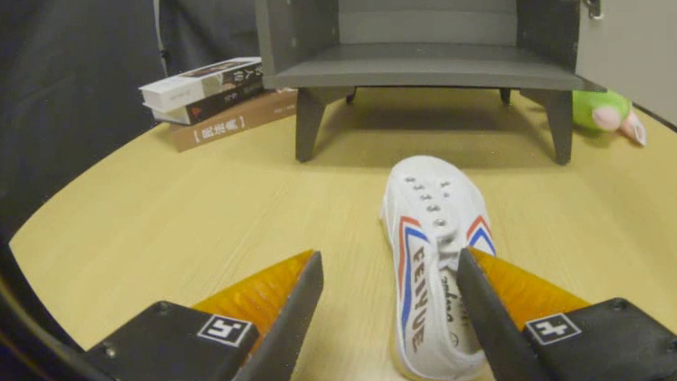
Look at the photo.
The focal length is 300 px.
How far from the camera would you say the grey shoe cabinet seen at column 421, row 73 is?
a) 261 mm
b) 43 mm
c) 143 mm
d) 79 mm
a
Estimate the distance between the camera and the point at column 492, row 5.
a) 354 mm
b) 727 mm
a
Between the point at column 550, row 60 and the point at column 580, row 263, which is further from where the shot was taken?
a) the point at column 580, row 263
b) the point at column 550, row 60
b
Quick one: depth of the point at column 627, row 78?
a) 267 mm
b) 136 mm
b
